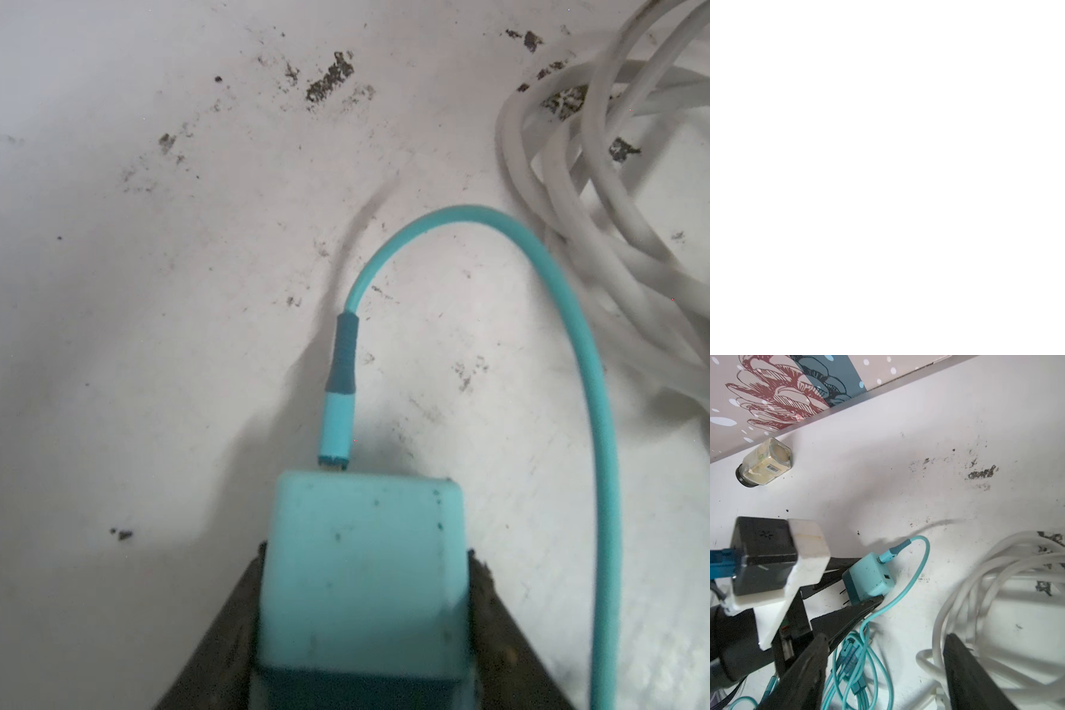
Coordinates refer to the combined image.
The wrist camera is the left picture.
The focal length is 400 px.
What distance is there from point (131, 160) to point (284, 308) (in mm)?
76

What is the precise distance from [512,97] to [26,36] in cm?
18.7

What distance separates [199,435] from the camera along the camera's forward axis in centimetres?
11.0

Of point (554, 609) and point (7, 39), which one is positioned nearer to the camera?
point (554, 609)

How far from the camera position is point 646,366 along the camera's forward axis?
0.097 meters

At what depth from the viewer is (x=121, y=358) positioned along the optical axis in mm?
116

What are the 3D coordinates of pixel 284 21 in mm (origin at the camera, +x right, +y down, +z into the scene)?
(-28, -123, 155)

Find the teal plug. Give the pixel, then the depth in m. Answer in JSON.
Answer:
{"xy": [359, 553], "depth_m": 0.078}

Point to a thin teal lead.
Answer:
(592, 380)

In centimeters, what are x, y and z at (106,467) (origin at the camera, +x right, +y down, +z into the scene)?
(-6.6, 2.8, 10.7)

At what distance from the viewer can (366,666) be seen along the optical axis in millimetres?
72

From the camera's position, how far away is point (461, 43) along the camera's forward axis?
152mm

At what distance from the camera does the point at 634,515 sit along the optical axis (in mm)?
103

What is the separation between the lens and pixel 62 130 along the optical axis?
14.0 centimetres

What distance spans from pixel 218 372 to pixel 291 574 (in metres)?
0.058

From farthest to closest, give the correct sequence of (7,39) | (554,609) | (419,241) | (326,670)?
(7,39) > (419,241) > (554,609) > (326,670)

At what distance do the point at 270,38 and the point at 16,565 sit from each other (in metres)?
0.179

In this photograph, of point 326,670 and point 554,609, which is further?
point 554,609

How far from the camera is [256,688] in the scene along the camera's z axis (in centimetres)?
7.4
